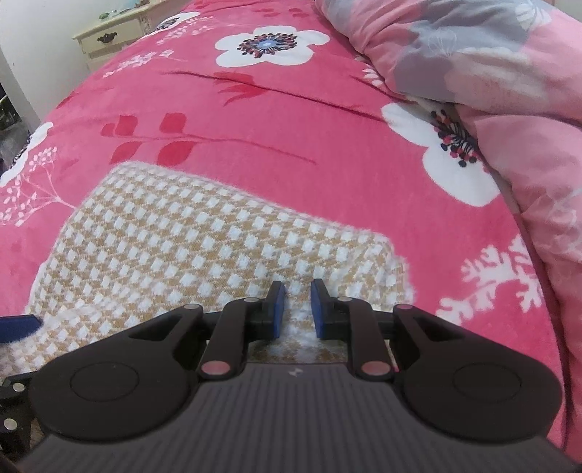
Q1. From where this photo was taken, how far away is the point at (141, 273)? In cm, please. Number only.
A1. 13.3

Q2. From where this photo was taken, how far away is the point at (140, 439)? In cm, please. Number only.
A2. 3.6

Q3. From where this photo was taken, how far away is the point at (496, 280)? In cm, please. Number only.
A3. 17.8

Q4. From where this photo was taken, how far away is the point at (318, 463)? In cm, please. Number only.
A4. 3.5

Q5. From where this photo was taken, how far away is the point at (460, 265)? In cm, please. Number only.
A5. 19.1

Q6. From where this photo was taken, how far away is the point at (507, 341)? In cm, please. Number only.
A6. 14.9

